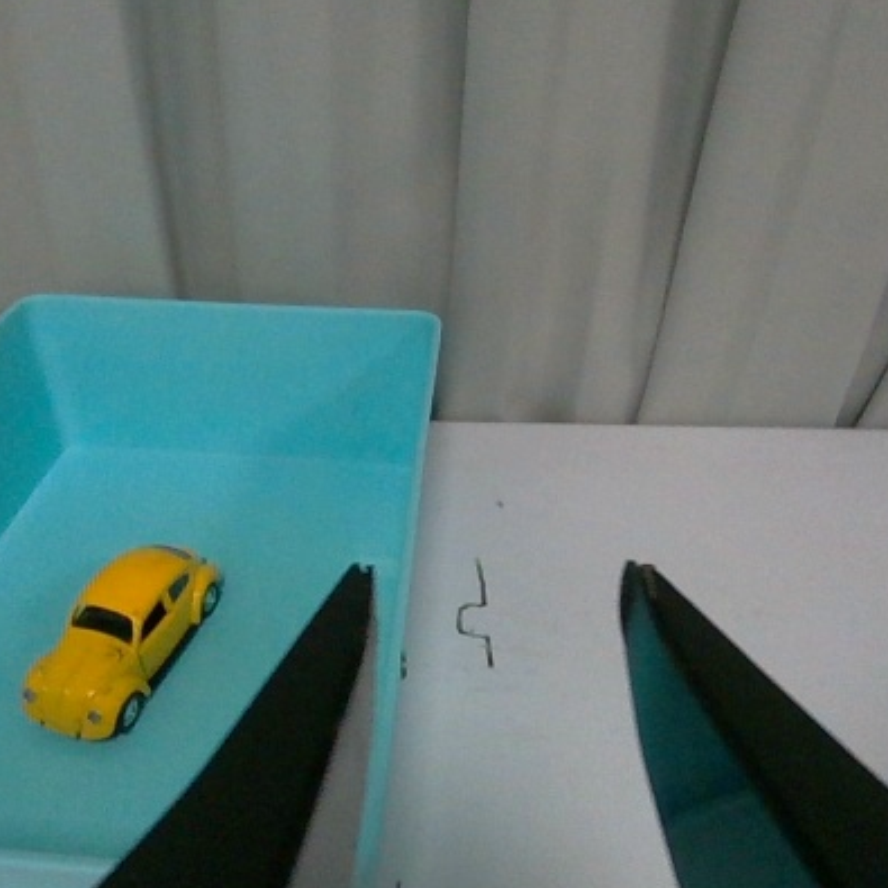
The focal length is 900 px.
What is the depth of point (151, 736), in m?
0.376
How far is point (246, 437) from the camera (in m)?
0.541
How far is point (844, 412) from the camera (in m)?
0.593
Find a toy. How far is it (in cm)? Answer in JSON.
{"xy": [158, 592], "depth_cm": 39.8}
